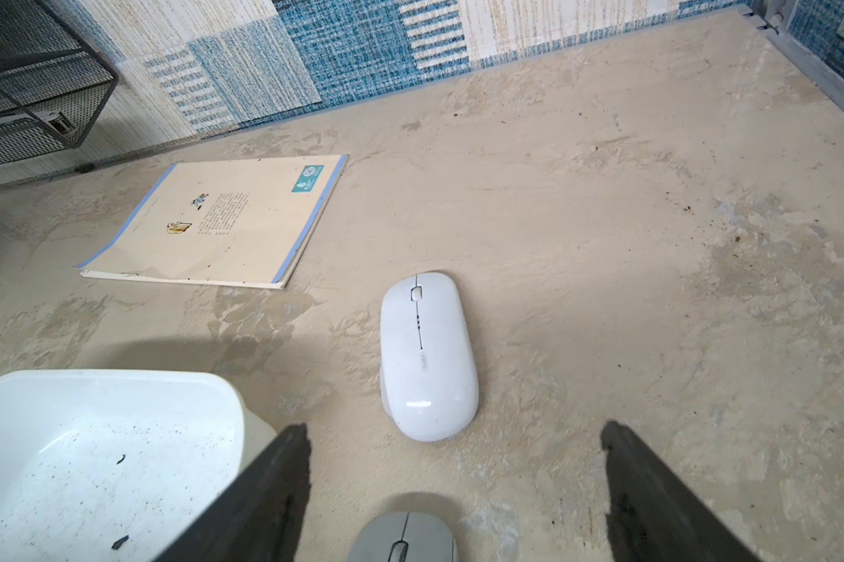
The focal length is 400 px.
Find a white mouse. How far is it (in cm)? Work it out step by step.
Location: (429, 374)
Endpoints: (414, 276), (436, 440)
Apparent span = sqrt((436 - 414)^2 + (440 - 276)^2) = 165 px
Real span: about 10.7 cm
Depth = focal length * real span / apparent span = 400 * 10.7 / 165 = 25.9 cm
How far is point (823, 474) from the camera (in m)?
0.20
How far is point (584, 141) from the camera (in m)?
0.38
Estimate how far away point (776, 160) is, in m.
0.32
